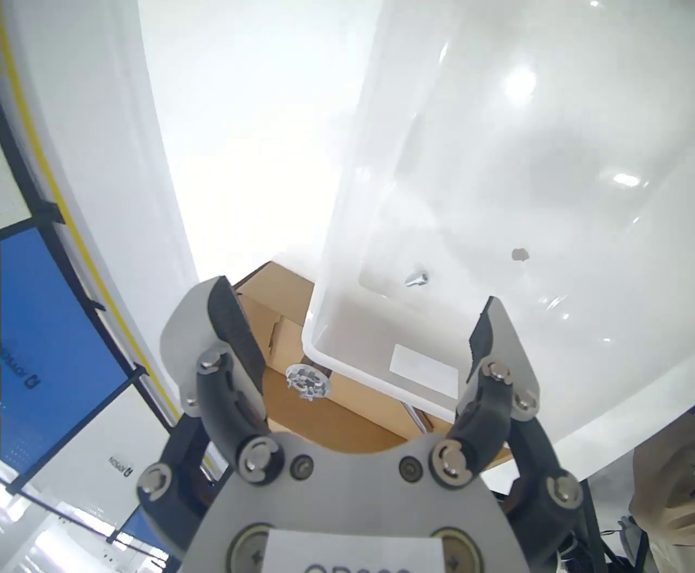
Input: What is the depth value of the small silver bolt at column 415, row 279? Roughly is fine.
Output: 0.25 m
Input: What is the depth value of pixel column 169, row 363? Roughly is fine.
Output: 0.09 m
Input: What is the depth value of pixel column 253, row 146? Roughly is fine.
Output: 0.22 m
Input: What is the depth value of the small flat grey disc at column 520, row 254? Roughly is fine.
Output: 0.20 m
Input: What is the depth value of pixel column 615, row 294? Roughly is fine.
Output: 0.19 m
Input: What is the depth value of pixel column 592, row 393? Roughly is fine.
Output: 0.25 m
